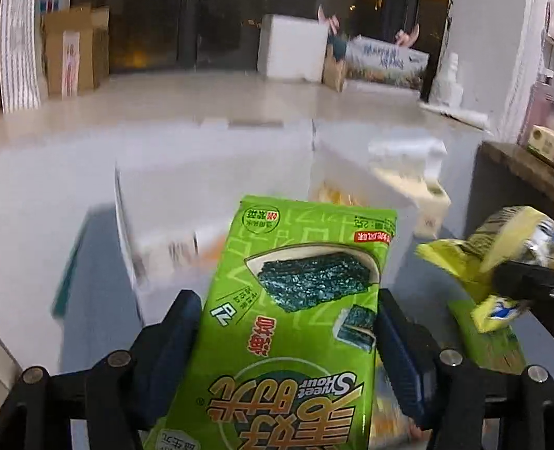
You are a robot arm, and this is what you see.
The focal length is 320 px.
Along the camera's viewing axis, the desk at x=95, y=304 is 30.9 cm out.
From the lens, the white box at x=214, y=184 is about 40.8 cm away.
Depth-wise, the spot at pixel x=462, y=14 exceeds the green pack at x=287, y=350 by 55.4 cm.
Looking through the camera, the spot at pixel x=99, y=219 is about 43.9 cm away.
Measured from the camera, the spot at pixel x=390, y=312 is 10.7 cm away.
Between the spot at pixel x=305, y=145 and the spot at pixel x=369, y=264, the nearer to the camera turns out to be the spot at pixel x=369, y=264.
